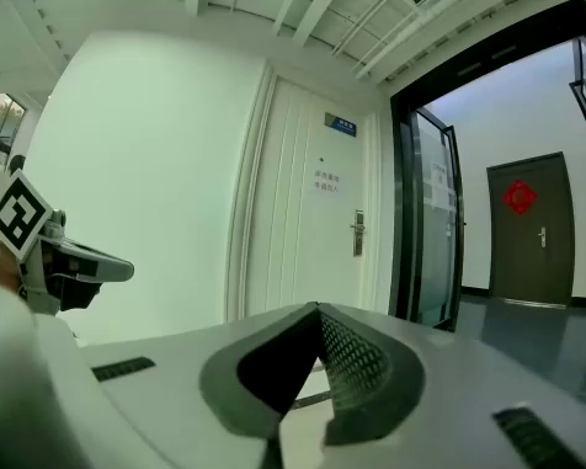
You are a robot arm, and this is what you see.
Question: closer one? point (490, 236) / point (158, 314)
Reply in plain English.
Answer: That would be point (158, 314).

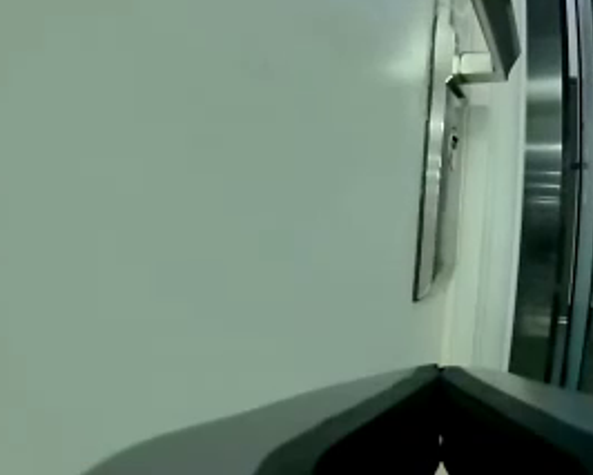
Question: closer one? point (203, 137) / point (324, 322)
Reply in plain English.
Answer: That would be point (203, 137).

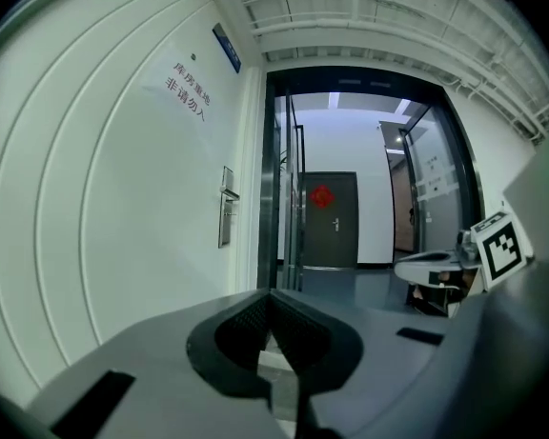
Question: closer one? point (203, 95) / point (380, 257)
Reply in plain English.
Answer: That would be point (203, 95).

